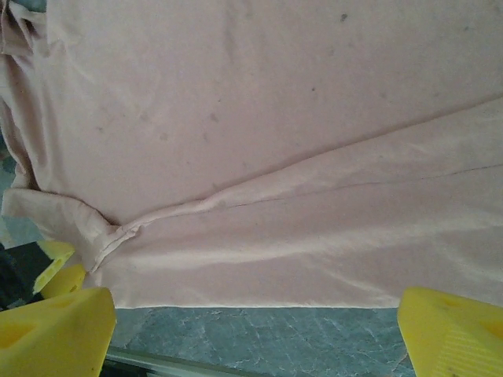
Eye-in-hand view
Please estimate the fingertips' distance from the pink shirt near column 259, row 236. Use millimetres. The gap from the gripper tips to the pink shirt near column 259, row 236 is around 159 mm.
